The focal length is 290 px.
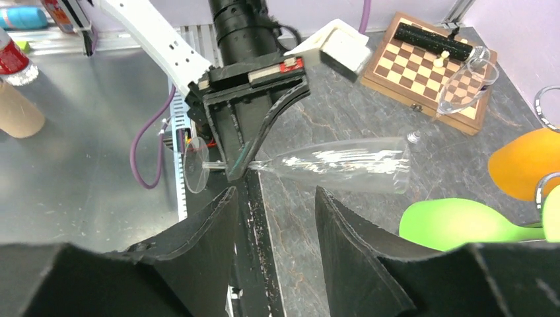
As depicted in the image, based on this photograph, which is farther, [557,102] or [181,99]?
[557,102]

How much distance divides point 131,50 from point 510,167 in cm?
76.0

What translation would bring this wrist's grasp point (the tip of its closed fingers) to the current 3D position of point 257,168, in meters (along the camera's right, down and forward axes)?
(-0.020, -0.008, 0.139)

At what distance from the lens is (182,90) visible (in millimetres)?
464

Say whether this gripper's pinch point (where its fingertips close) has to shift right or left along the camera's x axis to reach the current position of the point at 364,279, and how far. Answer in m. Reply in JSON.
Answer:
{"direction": "right", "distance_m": 0.020}

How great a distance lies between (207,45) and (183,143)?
27.8 centimetres

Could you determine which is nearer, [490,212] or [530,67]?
[490,212]

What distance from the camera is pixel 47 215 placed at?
0.48 m

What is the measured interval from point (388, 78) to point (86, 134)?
0.66 meters

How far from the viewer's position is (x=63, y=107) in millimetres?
577

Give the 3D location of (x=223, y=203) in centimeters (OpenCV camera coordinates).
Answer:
(-2.2, 1.8, 11.5)

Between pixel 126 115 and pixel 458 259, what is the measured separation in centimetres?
65.3

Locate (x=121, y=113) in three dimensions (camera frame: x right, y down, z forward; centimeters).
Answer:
(-32.5, -9.6, 58.6)

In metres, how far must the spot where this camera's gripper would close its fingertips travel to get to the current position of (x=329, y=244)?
0.05

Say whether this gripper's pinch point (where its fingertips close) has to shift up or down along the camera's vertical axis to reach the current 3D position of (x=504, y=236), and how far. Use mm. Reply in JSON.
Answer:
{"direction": "down", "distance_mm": 52}

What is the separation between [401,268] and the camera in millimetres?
45

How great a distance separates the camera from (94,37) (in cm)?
65.8

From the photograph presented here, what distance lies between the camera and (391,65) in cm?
69.2

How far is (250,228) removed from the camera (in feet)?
1.68

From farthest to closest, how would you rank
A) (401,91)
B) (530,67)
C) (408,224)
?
(530,67)
(401,91)
(408,224)

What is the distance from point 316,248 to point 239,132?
31.2 cm

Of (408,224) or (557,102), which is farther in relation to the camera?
(557,102)

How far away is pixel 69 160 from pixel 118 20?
27.9 centimetres

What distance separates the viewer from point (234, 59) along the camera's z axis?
0.27 meters

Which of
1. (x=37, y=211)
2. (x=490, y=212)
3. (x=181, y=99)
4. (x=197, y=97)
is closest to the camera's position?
(x=490, y=212)

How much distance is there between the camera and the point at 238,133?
278 mm

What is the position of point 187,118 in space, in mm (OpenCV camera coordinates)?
(-192, -86, 598)
